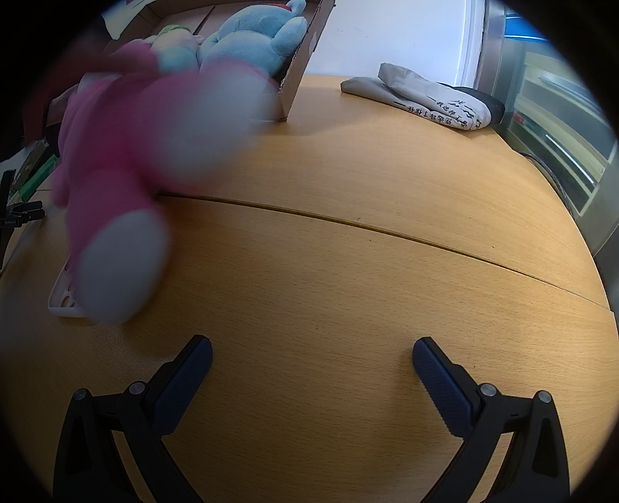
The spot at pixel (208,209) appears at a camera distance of 0.194 metres.
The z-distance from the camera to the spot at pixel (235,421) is 0.102 metres.
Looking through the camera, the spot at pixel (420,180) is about 0.222 metres away.
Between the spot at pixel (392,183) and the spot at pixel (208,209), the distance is 0.176 metres.
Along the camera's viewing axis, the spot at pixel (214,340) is 0.129 metres out.
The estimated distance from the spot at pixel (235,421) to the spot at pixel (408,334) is 0.110 metres.
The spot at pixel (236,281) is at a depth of 0.152 metres.
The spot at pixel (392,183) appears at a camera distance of 0.215 metres.
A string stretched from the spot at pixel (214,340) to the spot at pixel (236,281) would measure 0.042 metres.
